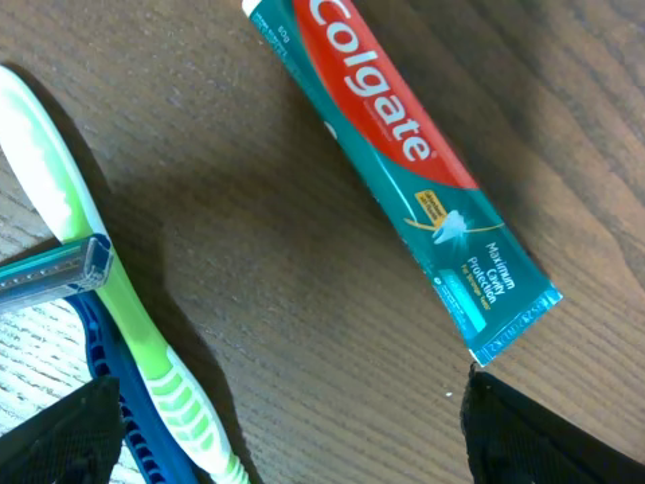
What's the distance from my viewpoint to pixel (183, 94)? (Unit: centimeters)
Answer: 11.3 cm
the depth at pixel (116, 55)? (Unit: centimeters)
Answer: 10.7 cm
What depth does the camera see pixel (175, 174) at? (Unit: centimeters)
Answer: 11.5 cm
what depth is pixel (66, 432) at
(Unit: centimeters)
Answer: 6.9 cm
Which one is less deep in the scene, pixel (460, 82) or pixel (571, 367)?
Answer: pixel (460, 82)
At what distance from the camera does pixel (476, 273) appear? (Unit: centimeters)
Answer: 13.1 cm
